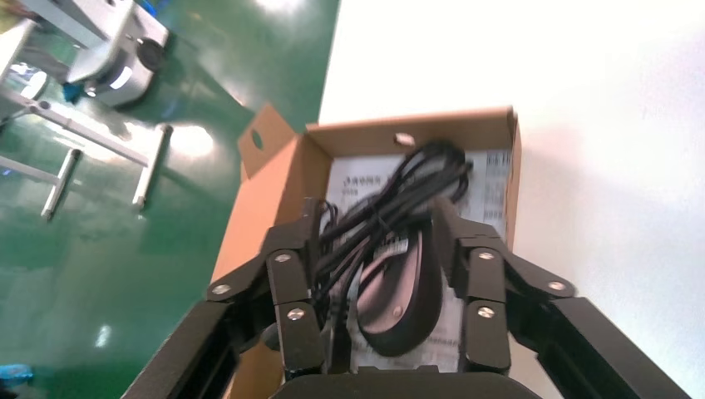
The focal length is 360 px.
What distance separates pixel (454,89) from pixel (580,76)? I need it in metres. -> Around 0.097 m.
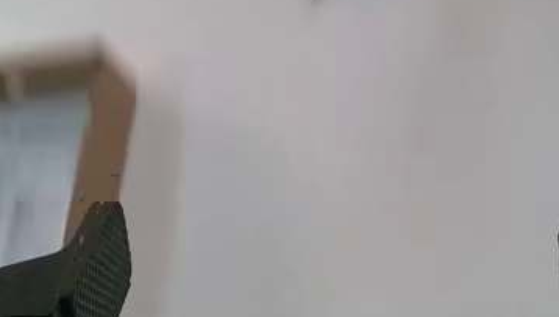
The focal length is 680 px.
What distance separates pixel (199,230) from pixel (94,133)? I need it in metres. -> Around 0.086 m.
